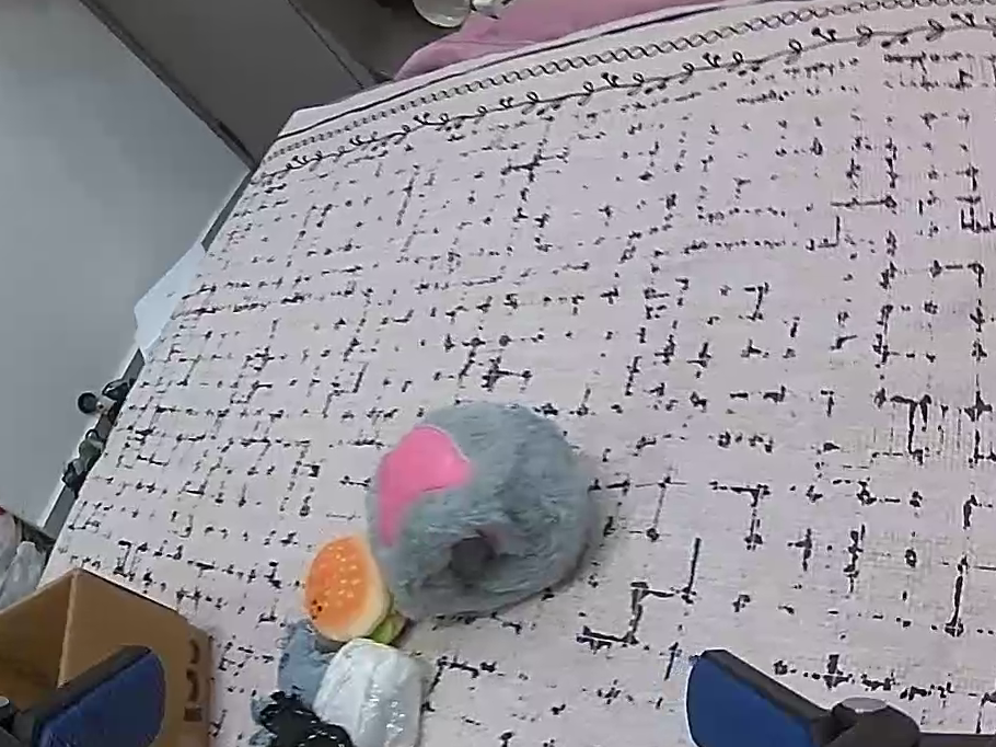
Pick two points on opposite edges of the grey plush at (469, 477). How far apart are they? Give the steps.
Real span ≈ 8.0 cm
Opposite edges: (442, 408), (518, 602)
Apparent span = √((518 - 442)² + (602 - 408)²) = 208 px
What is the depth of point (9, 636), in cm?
43.8
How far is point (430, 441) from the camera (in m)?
0.31
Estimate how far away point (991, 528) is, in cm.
22.7
